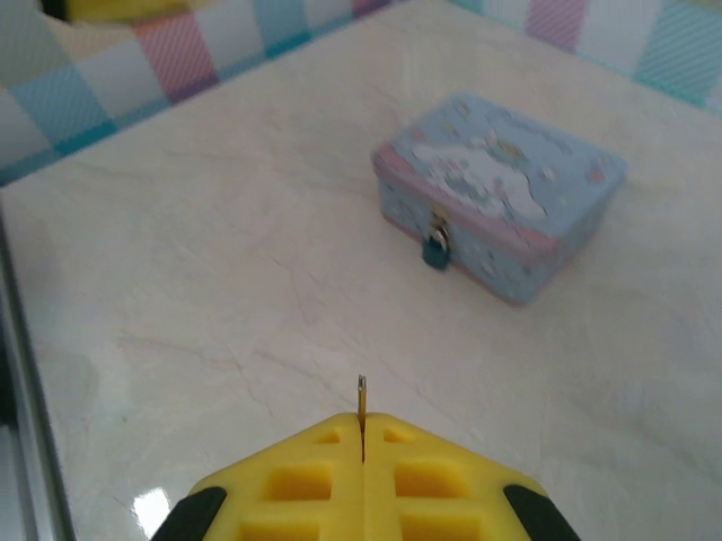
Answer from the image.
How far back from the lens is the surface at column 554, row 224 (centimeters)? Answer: That's 31.8 cm.
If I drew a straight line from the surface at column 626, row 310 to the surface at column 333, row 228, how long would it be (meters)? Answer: That's roughly 0.269 m.
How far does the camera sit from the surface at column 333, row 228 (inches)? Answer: It's roughly 17.6 in from the lens.
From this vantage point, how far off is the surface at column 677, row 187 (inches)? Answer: About 16.6 in.
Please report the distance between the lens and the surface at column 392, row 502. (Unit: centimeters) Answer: It's 6.1 cm away.
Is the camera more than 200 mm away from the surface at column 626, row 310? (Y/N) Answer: Y
